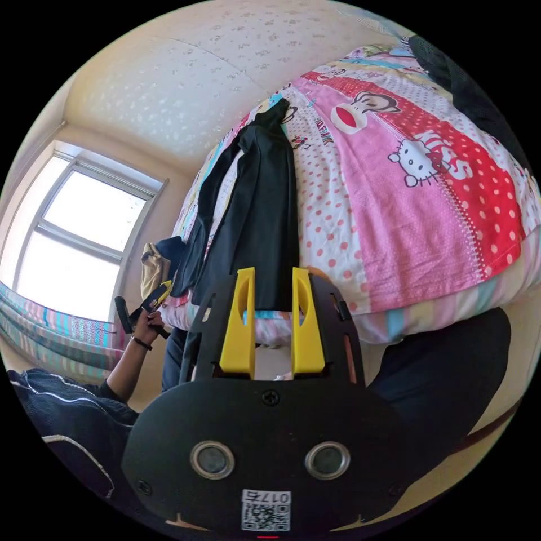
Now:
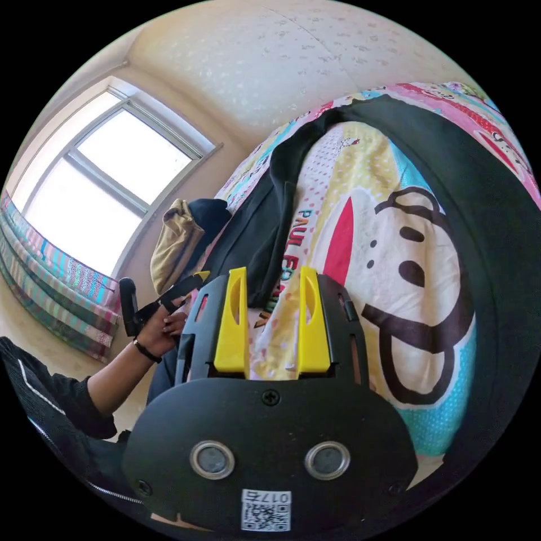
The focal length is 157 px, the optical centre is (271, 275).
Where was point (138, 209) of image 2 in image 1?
[114, 258]
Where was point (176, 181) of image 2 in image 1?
[138, 224]
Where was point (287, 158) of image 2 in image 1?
[207, 195]
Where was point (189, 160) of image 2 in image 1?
[143, 202]
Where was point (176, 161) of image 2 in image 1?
[132, 208]
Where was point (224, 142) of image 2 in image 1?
[169, 177]
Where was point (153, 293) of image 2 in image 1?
hidden
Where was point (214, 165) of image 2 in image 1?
[166, 200]
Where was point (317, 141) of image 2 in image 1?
[226, 172]
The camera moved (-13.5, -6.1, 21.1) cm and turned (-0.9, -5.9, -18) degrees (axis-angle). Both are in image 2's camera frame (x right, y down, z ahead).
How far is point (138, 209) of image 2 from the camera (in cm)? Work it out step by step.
Same point in image 1: (114, 258)
Lens distortion: too large to triangulate
Depth ~ 102.6 cm
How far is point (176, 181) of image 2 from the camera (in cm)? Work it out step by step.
Same point in image 1: (138, 224)
Lens distortion: too large to triangulate
Depth ~ 116.2 cm
